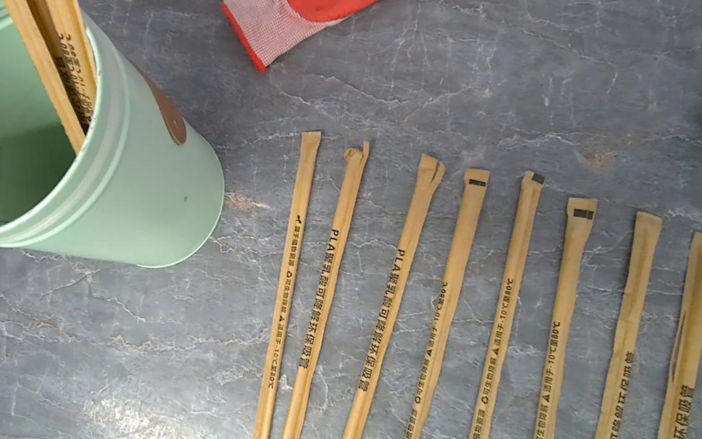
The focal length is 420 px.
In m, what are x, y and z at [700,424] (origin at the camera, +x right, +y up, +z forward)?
(0.198, -0.112, 0.281)

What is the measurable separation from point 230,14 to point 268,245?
0.168 metres

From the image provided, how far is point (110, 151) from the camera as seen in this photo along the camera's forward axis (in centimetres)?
15.9

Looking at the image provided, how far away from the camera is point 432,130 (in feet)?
1.019

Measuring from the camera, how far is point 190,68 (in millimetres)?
320

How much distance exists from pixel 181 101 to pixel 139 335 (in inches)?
6.69

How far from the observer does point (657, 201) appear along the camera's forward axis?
30.2cm

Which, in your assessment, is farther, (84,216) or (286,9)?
(286,9)

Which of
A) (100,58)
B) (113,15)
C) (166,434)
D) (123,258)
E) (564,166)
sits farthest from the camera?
(113,15)

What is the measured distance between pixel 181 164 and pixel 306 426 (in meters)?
0.178

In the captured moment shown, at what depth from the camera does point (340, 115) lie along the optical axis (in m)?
0.313

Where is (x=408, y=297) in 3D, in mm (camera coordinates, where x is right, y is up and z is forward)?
(36, -48, 291)

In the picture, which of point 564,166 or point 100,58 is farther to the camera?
point 564,166

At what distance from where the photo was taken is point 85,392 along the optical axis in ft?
0.914

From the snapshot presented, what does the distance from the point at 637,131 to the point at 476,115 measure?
97 mm

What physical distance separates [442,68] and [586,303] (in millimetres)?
171

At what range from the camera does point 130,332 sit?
0.938ft

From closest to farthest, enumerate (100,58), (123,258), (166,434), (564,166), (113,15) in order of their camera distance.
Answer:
(100,58) → (123,258) → (166,434) → (564,166) → (113,15)

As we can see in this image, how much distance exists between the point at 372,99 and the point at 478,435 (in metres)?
0.218

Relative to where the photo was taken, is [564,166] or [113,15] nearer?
[564,166]

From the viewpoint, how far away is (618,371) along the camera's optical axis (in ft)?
0.926

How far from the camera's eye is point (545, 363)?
0.931ft

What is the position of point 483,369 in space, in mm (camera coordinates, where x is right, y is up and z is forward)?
(81, -89, 284)
